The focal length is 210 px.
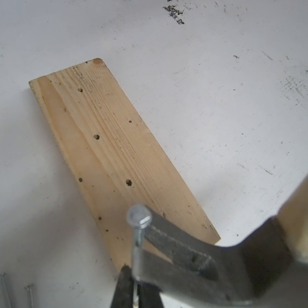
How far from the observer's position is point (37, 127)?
0.22 metres

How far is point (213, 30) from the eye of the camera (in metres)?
0.35

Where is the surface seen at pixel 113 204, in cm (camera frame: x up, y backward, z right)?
(-3.6, -16.0, -3.1)

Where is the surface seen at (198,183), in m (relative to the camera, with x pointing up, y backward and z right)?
(-0.029, -0.228, 0.045)

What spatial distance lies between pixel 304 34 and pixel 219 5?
0.15 m

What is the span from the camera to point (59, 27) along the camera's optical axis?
292 mm

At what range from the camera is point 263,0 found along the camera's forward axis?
0.42m

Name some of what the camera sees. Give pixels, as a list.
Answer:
- nail (137, 244)

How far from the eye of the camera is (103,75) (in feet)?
0.70

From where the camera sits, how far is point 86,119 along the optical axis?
0.615 feet

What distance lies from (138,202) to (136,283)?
87 mm

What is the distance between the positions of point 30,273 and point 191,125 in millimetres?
214

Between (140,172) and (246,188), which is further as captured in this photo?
(246,188)

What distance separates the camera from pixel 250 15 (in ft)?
1.29

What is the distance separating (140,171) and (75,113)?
0.08 m

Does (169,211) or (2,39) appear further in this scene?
(2,39)

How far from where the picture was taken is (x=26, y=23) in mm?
282

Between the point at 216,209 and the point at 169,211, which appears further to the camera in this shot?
the point at 216,209
